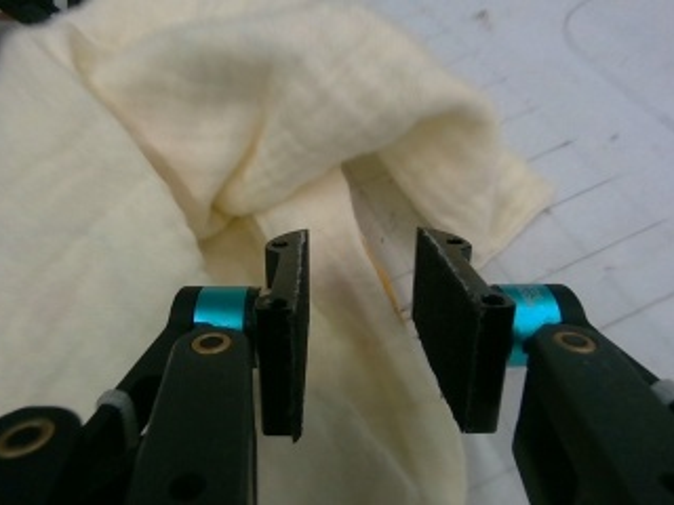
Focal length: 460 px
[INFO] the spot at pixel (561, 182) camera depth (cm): 15
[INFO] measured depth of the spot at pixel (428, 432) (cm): 9
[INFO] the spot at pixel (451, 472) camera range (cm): 9
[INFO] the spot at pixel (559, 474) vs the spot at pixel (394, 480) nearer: spot at pixel (559, 474)
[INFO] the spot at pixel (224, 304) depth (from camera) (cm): 8
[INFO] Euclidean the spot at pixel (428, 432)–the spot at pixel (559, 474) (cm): 4
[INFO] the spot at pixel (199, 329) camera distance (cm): 7
